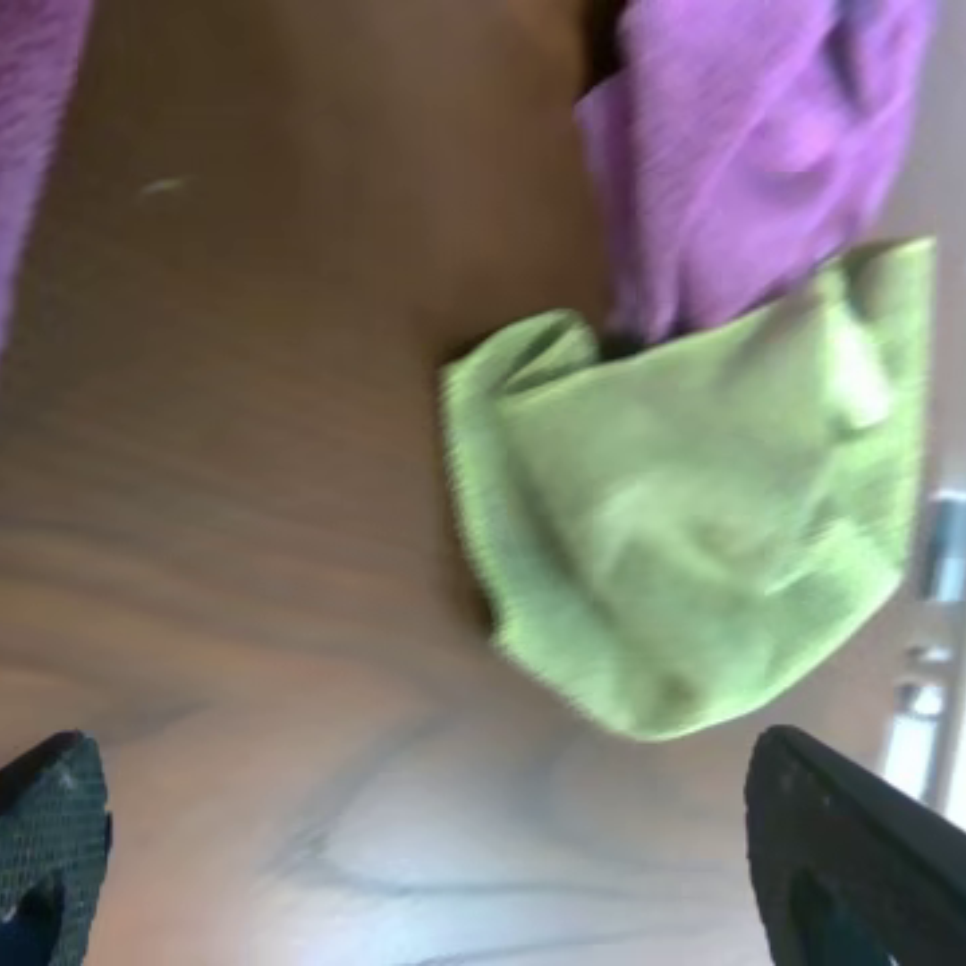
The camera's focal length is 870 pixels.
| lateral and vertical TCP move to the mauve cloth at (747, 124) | Right by 84 millimetres, up by 62 millimetres |
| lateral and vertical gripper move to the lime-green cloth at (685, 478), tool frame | Right by 75 millimetres, down by 29 millimetres |
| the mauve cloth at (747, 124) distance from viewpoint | 219 millimetres |
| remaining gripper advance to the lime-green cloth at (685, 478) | 149 millimetres |
